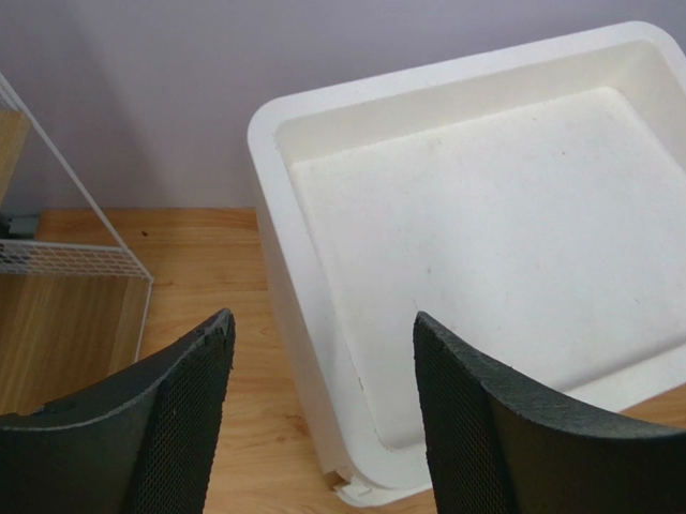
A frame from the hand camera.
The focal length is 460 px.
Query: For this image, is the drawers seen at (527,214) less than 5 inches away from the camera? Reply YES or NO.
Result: NO
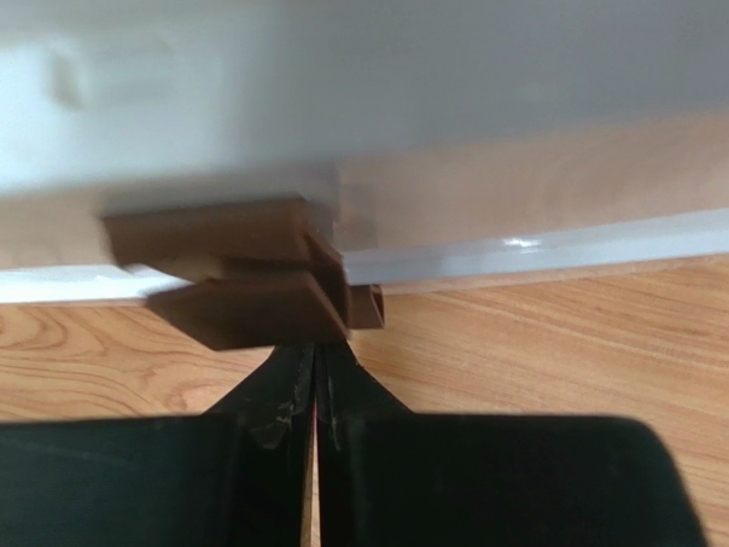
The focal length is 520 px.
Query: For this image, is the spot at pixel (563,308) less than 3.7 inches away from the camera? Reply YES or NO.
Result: NO
